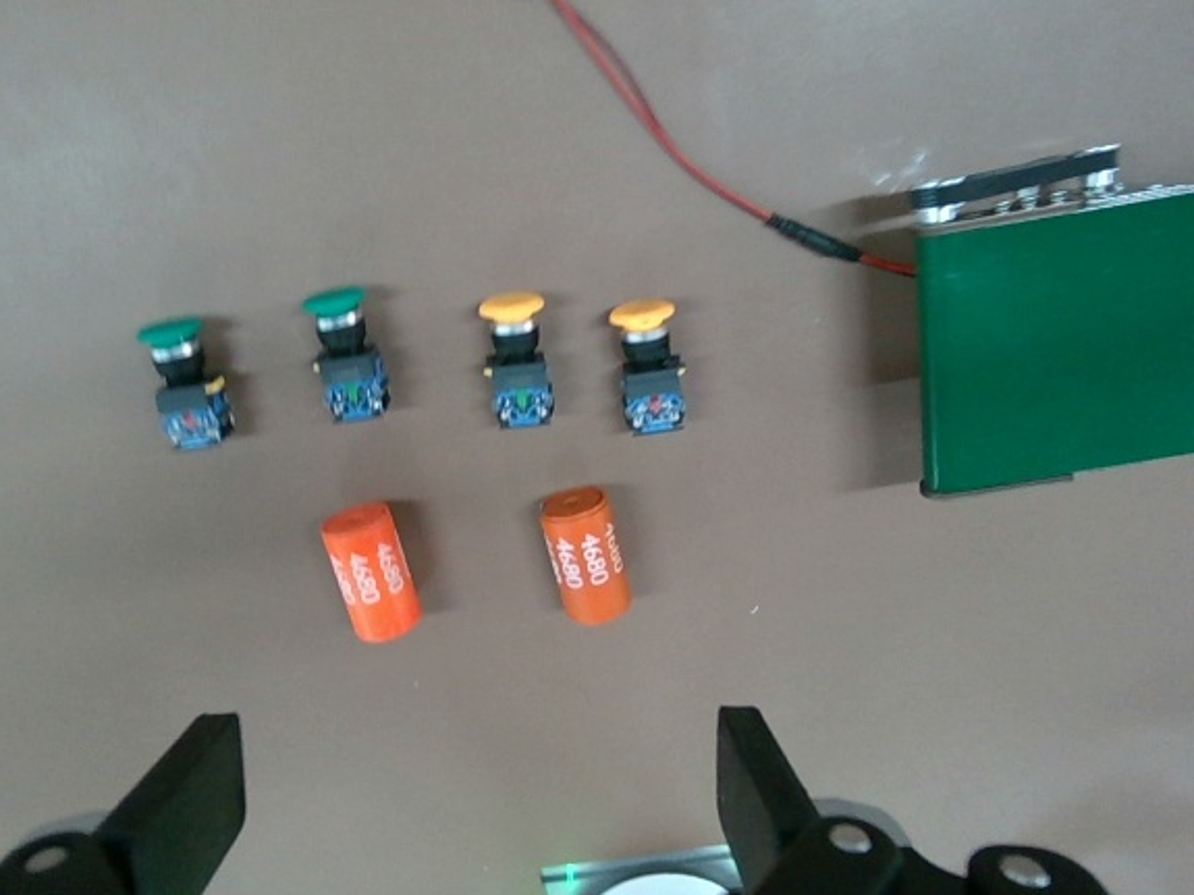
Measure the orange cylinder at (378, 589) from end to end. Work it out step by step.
Physical size ≈ 8.8 cm
Edge pixels: (352, 510), (394, 638)
Size in the image = sqrt((394 - 352)^2 + (638 - 510)^2) = 135 px
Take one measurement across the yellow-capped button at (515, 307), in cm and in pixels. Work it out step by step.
Physical size ≈ 3.7 cm
Edge pixels: (480, 307), (543, 307)
Size in the image = 543 - 480 = 63 px
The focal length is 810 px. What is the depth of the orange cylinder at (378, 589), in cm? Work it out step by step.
Depth = focal length * physical size / size in the image = 810 * 8.8 / 135 = 52.8 cm
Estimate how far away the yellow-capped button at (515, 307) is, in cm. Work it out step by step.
Depth = focal length * physical size / size in the image = 810 * 3.7 / 63 = 47.6 cm
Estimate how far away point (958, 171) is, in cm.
47.3
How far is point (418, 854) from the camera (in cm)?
63.4
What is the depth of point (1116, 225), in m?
0.41
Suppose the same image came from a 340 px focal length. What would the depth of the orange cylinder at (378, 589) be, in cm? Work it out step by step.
Depth = focal length * physical size / size in the image = 340 * 8.8 / 135 = 22.2 cm
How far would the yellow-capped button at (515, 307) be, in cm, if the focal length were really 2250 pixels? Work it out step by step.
Depth = focal length * physical size / size in the image = 2250 * 3.7 / 63 = 132.1 cm
